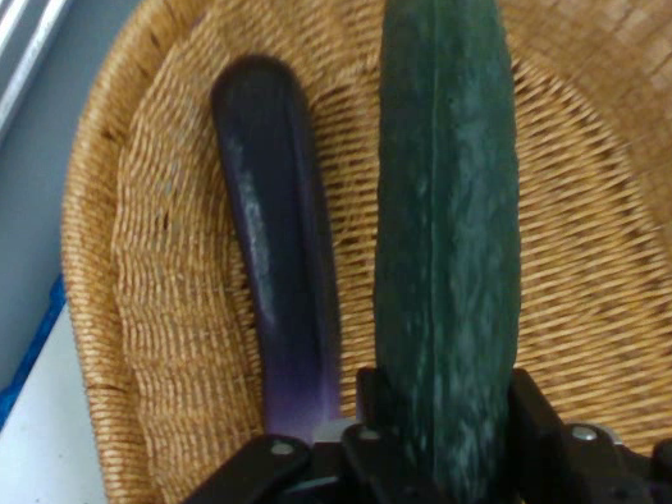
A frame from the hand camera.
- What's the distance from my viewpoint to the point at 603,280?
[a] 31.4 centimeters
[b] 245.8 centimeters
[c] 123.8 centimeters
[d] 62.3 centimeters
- [a]
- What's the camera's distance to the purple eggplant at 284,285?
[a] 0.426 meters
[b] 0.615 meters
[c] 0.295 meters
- [c]
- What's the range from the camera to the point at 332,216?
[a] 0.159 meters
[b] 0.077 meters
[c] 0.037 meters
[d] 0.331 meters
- [d]
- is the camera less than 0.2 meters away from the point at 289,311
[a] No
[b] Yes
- [a]
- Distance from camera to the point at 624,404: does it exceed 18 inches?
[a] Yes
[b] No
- [b]
